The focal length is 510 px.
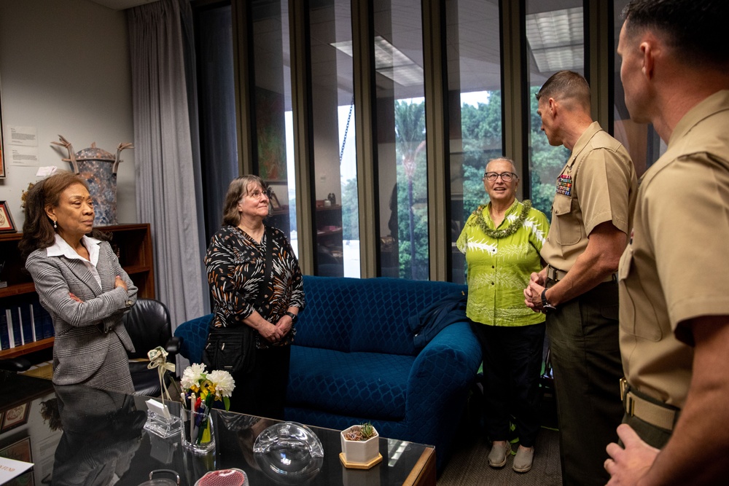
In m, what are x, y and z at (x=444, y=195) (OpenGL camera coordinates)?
(0.57, 0.34, -3.66)

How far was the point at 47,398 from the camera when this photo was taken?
210cm

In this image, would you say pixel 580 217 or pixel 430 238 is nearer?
pixel 580 217

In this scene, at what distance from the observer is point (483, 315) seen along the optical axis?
278 cm

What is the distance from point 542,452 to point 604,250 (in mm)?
1630

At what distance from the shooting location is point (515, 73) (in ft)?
11.1

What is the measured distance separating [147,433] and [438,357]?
1326mm

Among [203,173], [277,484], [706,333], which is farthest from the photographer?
[203,173]

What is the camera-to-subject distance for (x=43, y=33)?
378 centimetres

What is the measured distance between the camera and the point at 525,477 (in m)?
2.59

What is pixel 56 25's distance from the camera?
12.7 feet

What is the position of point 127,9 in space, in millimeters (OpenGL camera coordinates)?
(-2049, 2020, -4422)

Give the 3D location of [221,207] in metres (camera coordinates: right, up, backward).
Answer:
(-1.25, 0.31, -4.48)

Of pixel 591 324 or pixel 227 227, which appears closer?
pixel 591 324

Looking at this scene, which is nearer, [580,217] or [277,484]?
[277,484]

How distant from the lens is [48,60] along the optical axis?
12.5 ft

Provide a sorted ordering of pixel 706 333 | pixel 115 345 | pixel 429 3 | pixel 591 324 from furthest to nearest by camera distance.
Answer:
pixel 429 3 > pixel 115 345 > pixel 591 324 > pixel 706 333

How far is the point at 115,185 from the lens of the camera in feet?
13.2

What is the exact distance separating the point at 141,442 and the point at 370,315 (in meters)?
1.91

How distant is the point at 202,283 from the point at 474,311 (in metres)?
2.51

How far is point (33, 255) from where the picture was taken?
86.5 inches

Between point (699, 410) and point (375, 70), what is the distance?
3.56m

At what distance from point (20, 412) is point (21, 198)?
2.15 meters
